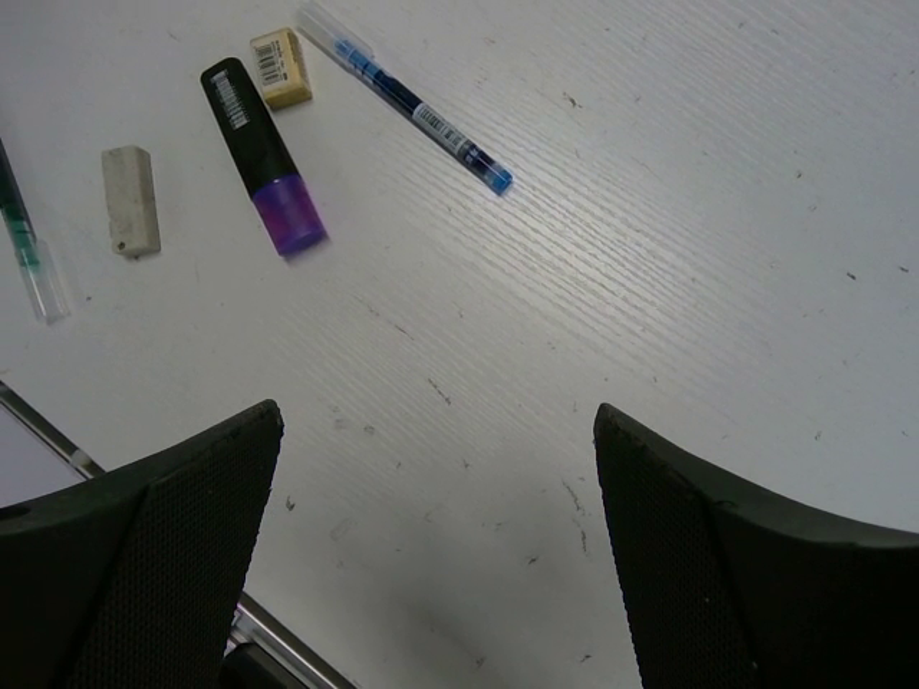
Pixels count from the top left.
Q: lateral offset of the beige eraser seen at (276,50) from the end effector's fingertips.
8.6 cm to the left
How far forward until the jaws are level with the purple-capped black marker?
15.2 cm
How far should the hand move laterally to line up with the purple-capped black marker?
8.4 cm to the left
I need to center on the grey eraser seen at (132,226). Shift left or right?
left
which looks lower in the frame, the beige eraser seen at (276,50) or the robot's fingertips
the robot's fingertips
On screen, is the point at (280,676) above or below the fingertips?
below
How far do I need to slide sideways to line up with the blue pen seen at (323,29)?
6.5 cm to the left
